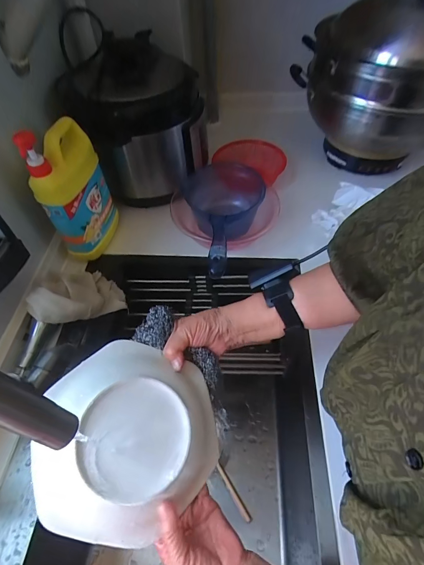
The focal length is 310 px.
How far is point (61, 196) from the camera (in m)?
0.542
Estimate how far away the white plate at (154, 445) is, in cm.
33.7
